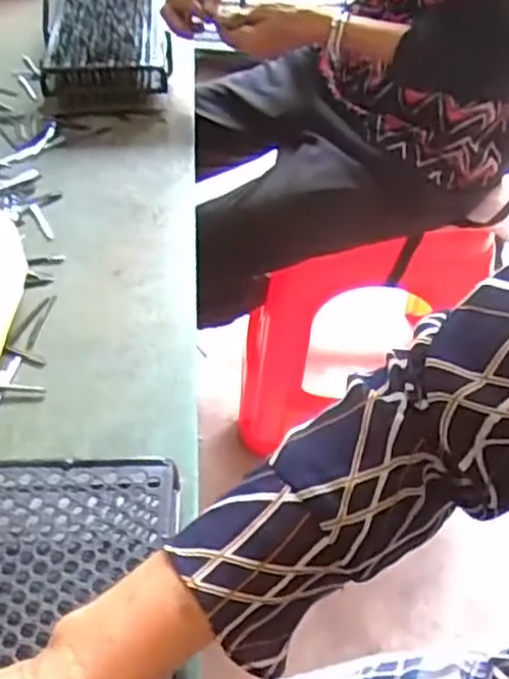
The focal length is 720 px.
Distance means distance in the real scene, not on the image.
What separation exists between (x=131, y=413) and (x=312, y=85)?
645 millimetres

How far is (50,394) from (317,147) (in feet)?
1.795

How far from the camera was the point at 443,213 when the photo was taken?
3.115 ft

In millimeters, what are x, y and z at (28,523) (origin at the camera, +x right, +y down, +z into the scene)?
(-135, 109, 427)

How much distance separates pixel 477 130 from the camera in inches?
34.74

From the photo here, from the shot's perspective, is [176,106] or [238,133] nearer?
[176,106]

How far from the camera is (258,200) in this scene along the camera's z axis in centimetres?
89.0

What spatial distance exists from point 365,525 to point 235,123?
872 millimetres

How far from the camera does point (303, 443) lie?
0.355m

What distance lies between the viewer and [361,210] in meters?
0.909

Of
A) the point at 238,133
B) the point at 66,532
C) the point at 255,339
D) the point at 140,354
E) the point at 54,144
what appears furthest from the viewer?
the point at 255,339

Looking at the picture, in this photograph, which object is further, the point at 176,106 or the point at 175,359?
the point at 176,106

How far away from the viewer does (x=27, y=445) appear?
0.546 meters

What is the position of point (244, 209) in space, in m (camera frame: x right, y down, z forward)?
(-0.013, -0.158, 0.882)

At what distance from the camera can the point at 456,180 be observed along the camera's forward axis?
35.65 inches

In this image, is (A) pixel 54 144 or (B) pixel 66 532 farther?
(A) pixel 54 144

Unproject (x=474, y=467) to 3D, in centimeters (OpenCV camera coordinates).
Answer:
(10.1, 5.9, 33.5)

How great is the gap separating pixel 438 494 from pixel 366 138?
0.647 metres

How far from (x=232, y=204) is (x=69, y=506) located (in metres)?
0.533

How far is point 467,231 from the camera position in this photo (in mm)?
986

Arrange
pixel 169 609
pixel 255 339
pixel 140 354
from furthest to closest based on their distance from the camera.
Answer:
1. pixel 255 339
2. pixel 140 354
3. pixel 169 609

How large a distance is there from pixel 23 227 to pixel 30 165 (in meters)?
0.119

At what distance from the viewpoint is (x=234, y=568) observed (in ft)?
1.061
